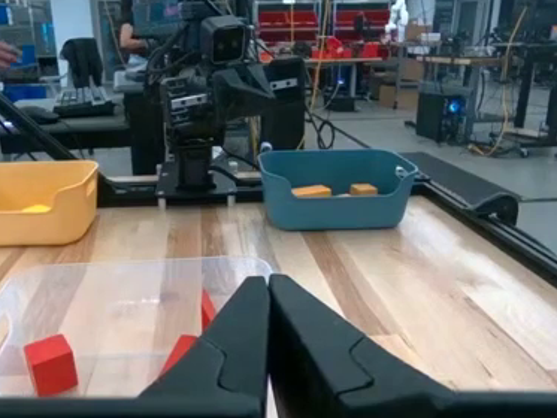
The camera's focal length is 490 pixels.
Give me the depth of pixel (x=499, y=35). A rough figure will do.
14 feet

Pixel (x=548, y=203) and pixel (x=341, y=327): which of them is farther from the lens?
pixel (x=548, y=203)

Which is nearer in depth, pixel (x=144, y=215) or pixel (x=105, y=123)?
pixel (x=144, y=215)

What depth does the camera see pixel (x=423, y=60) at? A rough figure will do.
14 feet

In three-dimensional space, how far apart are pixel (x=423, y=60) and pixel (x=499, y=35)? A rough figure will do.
2 feet

